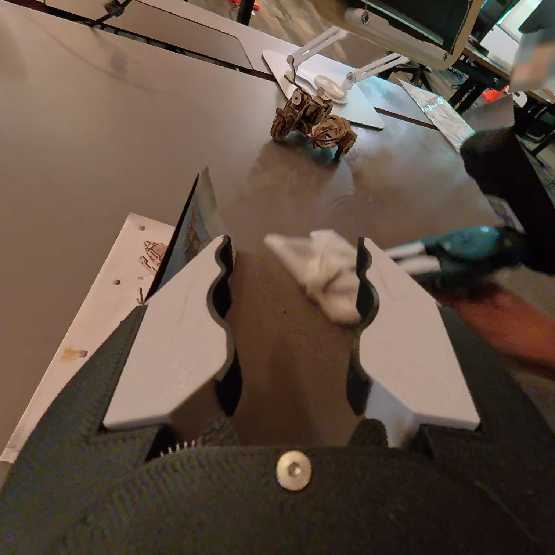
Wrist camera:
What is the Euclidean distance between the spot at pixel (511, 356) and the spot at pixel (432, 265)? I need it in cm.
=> I'd say 10.4 cm.
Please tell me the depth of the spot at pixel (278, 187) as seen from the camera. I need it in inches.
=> Looks like 13.4 in.
